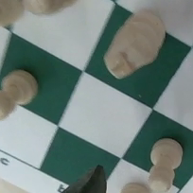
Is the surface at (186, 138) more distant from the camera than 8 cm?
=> yes
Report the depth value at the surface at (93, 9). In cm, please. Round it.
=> 16 cm or so.
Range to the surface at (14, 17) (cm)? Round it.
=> It's about 17 cm away.
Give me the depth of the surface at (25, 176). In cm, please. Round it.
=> Approximately 23 cm.
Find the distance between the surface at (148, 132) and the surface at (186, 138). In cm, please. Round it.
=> 2 cm
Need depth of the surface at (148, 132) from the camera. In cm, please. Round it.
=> About 19 cm.
